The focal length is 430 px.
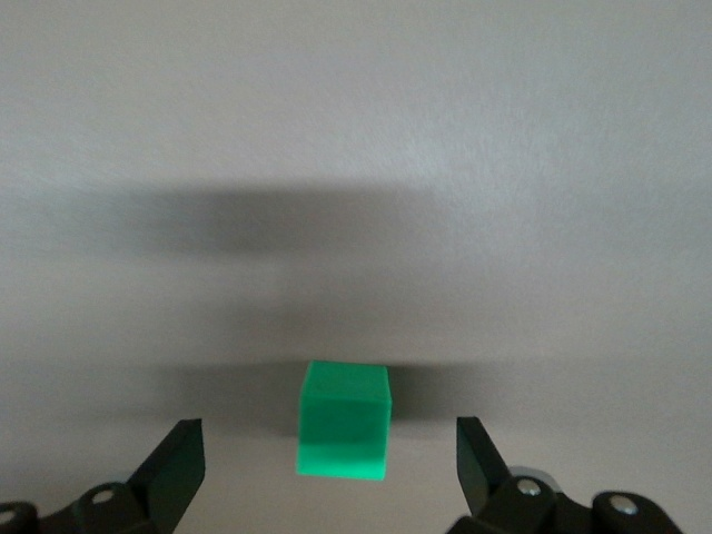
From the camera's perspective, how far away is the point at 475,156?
0.17 m

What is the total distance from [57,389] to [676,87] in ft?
0.97

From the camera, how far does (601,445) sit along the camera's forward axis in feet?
0.65

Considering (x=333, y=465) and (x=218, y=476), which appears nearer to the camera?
(x=333, y=465)

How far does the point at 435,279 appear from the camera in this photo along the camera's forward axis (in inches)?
7.26

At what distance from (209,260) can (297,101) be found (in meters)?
0.08

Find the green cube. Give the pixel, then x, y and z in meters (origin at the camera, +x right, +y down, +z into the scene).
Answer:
[344,431], at (-0.005, 0.062, 0.163)

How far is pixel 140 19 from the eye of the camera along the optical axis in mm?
167

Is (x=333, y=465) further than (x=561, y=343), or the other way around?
(x=561, y=343)

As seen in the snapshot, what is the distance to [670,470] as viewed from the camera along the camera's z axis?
7.82 inches

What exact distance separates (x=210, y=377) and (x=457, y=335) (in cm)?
11.2

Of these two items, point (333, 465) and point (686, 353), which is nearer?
point (333, 465)

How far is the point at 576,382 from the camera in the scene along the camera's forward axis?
0.19 meters

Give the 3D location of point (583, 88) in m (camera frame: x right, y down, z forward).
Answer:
(0.090, -0.072, 0.170)

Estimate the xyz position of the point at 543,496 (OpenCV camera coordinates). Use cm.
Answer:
(4.3, 5.3, 9.9)

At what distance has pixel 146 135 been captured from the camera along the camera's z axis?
0.575 feet

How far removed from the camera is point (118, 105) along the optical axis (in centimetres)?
17.3

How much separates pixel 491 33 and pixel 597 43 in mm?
42
